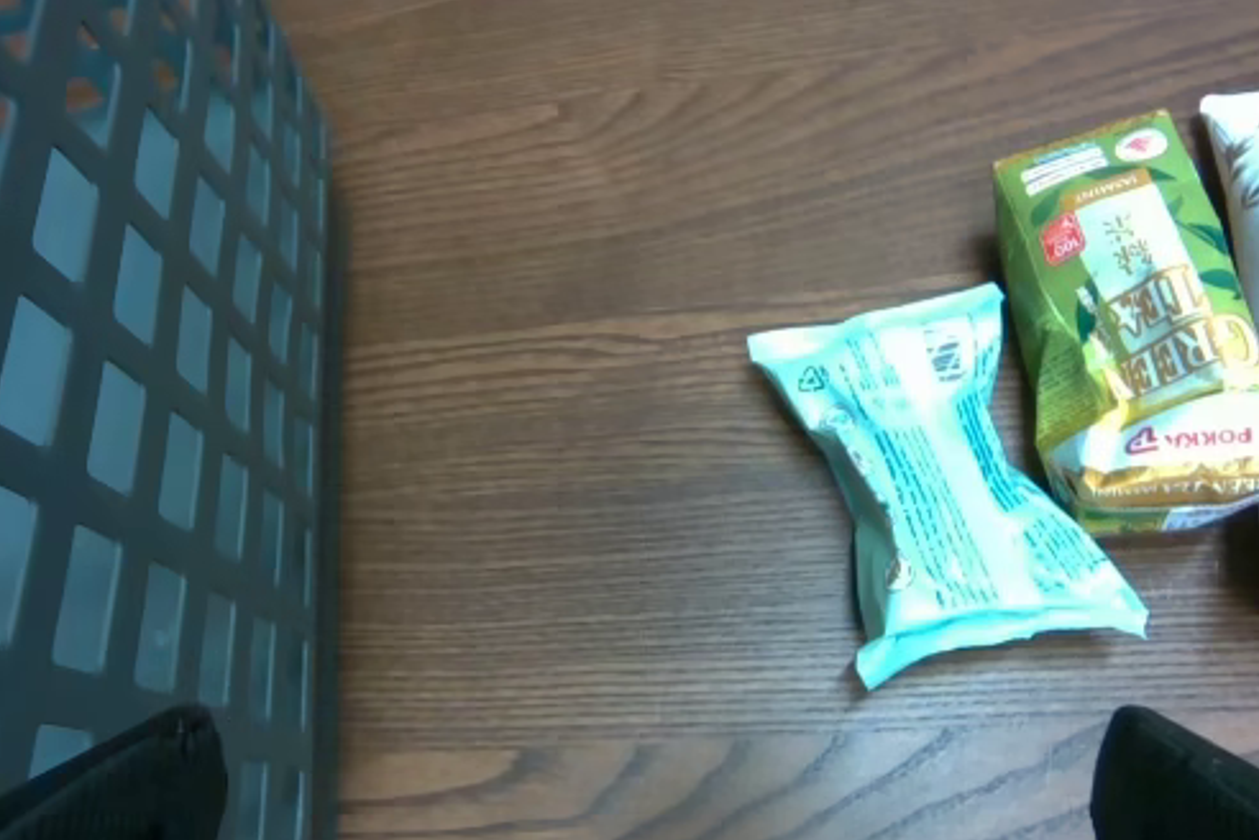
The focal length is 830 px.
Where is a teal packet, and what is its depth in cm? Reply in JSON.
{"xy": [983, 572], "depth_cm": 23.7}
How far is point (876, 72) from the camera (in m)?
0.365
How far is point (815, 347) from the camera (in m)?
0.291
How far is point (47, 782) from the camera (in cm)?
7.1
